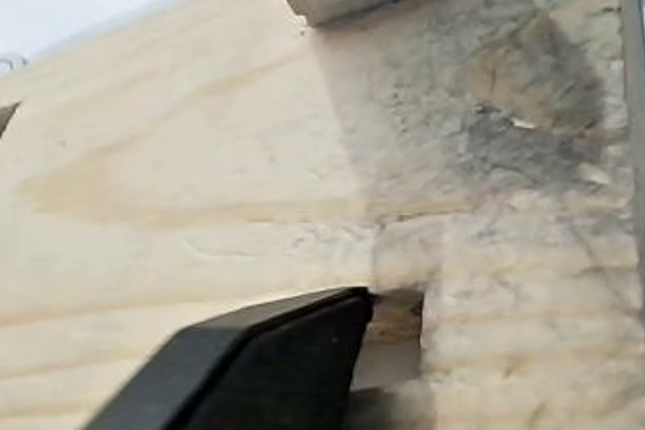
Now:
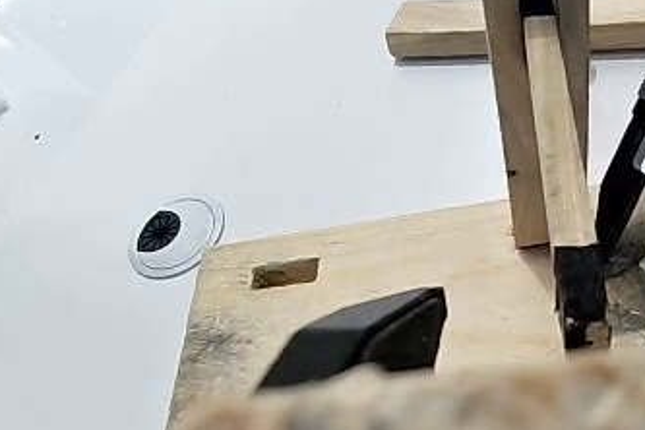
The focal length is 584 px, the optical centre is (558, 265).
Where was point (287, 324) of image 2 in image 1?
out of view
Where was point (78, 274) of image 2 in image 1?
out of view
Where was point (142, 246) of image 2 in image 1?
out of view
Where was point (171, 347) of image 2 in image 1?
out of view
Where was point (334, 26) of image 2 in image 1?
out of view
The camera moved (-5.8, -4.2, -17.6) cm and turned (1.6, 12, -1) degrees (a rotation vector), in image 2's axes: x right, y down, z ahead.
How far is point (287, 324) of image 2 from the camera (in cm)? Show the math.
In image 1: out of view, so can't triangulate
Depth: about 29.2 cm
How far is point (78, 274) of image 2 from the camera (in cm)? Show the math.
In image 1: out of view, so can't triangulate
Depth: about 32.8 cm
